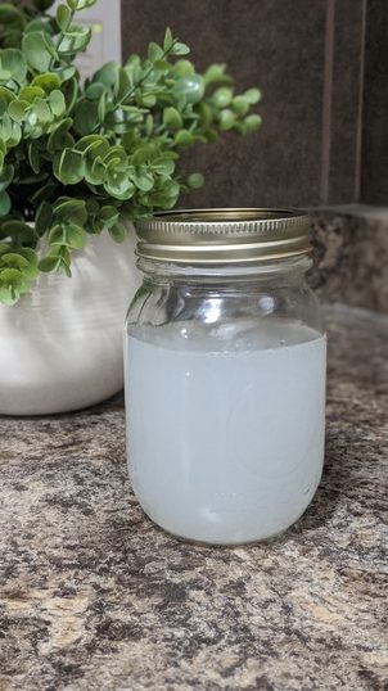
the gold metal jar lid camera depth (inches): 20.9
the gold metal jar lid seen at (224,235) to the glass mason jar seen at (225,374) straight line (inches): 2.3
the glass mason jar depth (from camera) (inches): 21.6
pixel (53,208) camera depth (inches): 26.5
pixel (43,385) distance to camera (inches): 28.5
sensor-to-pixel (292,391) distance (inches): 22.0
